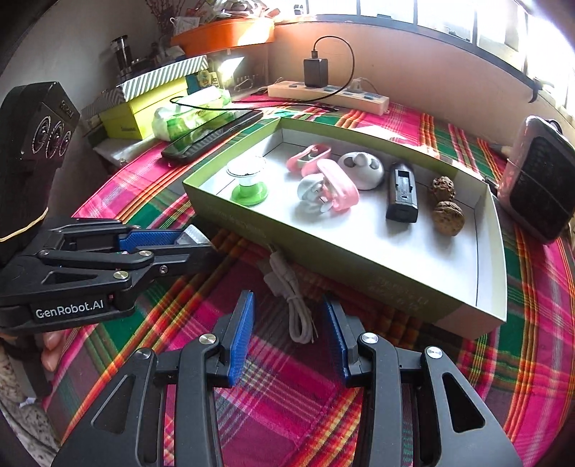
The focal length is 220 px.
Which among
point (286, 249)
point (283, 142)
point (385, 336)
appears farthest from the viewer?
point (283, 142)

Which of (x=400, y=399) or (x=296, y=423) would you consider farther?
(x=296, y=423)

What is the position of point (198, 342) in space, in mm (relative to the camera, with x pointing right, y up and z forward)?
(-34, -39, 74)

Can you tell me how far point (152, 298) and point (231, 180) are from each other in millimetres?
129

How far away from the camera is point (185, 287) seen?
0.14 meters

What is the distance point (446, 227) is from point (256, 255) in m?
0.15

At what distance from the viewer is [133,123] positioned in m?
0.32

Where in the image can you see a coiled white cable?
(293, 305)

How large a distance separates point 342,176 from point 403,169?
0.06 metres

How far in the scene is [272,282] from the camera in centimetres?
13.6

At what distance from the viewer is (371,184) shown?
0.18 meters

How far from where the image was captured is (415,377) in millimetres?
60

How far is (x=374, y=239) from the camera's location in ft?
0.51

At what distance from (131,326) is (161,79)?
420 mm

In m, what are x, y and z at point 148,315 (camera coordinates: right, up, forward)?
(-0.097, -0.053, 0.128)

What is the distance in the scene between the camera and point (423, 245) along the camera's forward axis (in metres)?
0.15

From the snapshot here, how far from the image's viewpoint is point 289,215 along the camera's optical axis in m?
0.17

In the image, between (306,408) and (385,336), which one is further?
(385,336)
